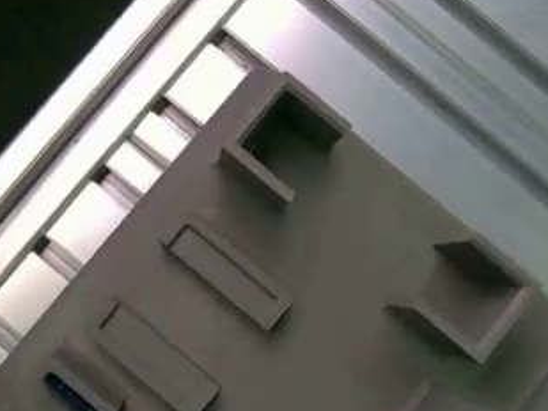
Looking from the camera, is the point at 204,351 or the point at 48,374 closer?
the point at 48,374

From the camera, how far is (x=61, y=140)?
30.3 centimetres

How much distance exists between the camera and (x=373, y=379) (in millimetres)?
298

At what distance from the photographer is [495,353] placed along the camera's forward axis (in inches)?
12.03

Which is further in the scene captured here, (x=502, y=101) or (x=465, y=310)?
(x=502, y=101)

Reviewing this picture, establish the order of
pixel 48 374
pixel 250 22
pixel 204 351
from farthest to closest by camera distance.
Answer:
pixel 250 22
pixel 204 351
pixel 48 374

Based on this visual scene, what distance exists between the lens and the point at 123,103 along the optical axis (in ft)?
0.99

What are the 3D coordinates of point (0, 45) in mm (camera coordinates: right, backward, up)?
(-434, -1092, 256)

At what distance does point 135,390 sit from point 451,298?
138mm

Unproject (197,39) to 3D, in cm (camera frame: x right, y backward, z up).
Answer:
(-3.4, -30.9, 7.2)

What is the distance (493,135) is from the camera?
0.32 metres

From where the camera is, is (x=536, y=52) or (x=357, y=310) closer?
(x=357, y=310)

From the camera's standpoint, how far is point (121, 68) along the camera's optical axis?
12.10 inches

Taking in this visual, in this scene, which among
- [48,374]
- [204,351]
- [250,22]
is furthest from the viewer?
[250,22]

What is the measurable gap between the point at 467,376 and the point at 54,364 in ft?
0.56

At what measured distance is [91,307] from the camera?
0.29 m

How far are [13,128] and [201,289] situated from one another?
2.912 ft

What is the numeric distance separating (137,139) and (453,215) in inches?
5.54

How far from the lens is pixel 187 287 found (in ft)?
0.96

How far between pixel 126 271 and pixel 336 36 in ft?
0.45

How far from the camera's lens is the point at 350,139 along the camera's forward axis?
30.8 centimetres

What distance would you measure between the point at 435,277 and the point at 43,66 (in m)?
0.94

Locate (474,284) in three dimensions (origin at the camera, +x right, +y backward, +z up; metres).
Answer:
(0.083, -0.300, -0.033)
